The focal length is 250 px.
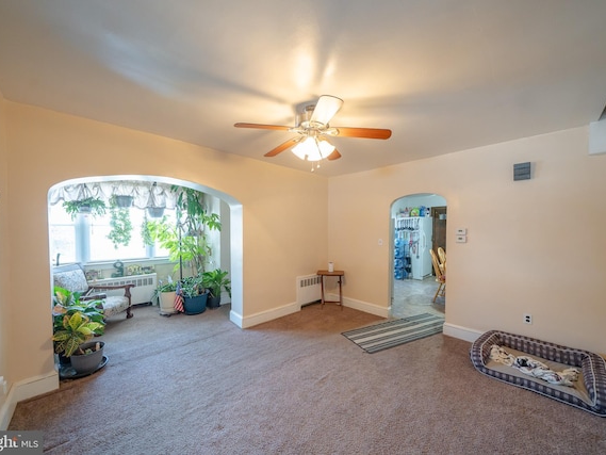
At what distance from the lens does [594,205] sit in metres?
2.35

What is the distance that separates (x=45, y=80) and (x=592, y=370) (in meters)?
4.76

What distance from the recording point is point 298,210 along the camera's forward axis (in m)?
4.32

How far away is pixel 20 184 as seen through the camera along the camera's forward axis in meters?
2.16

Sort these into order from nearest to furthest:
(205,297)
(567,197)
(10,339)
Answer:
(10,339), (567,197), (205,297)

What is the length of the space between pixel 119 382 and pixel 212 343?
95cm

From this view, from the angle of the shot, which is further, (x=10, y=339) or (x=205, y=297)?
(x=205, y=297)

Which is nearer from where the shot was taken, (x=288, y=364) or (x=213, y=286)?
(x=288, y=364)

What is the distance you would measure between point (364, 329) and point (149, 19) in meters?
3.68

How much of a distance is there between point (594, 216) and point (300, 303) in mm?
3722

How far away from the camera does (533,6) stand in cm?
111

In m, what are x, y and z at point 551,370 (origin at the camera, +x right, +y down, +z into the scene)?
(2.33, 1.33, 2.29)

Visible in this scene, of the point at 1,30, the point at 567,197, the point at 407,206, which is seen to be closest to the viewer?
the point at 1,30

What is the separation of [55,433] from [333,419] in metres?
1.95

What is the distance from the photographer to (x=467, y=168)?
10.2ft

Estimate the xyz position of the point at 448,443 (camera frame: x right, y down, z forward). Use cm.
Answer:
(98, 144, 166)

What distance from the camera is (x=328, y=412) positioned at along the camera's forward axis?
1961 millimetres

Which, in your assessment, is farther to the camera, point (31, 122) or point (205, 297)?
point (205, 297)

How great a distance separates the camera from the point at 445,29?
1.24 m

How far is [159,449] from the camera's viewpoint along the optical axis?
1666 mm

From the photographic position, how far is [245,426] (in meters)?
1.85

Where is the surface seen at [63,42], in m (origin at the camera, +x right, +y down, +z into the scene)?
(-1.27, -0.99, 1.39)

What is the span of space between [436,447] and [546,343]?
1.91 metres
